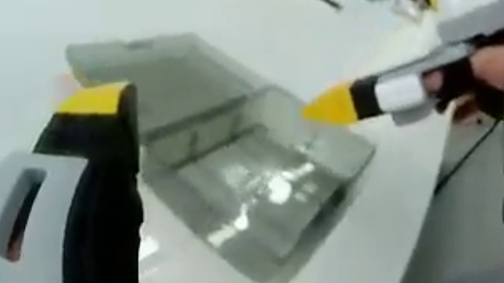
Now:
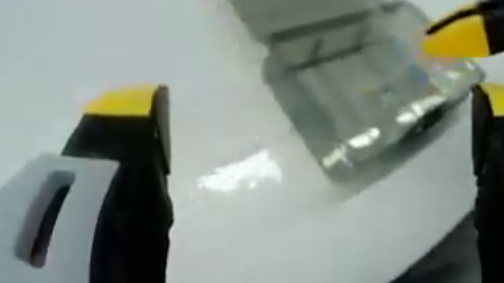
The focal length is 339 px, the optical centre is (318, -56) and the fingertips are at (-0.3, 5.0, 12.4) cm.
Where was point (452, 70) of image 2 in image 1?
[340, 149]
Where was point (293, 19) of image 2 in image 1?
[165, 113]
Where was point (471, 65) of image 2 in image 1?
[358, 141]
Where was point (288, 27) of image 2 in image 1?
[162, 123]
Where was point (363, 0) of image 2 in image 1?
[231, 88]
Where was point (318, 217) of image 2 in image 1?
out of view
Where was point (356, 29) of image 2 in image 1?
[229, 119]
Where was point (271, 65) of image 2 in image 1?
[149, 165]
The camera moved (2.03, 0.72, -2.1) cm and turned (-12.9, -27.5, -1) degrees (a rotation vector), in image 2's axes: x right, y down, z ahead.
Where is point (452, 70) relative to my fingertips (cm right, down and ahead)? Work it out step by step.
Match in image 1: (340, 149)
Lens distortion: too large to triangulate
Depth ≈ 28.5 cm
Right of the camera ≈ 12.6 cm
Down from the camera ≈ 11.9 cm
From the fingertips = (right, down, depth) − fingertips = (12.6, 11.9, 28.5) − (-0.3, 5.0, 12.4) = (12.9, 6.9, 16.1) cm
Between the fingers? no
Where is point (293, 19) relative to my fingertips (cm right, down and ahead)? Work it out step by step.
Match in image 1: (165, 113)
Lens distortion: too large to triangulate
Depth ≈ 30.1 cm
Right of the camera = (x − centre x) × depth / focal length = (293 − 318) × 30.1 / 339 = -2.2 cm
Down from the camera = (y − centre y) × depth / focal length = (19 − (-56)) × 30.1 / 339 = 6.7 cm
From the fingertips = (right, down, depth) − fingertips = (-2.2, 6.7, 30.1) − (-0.3, 5.0, 12.4) = (-1.9, 1.7, 17.7) cm
Between the fingers? no
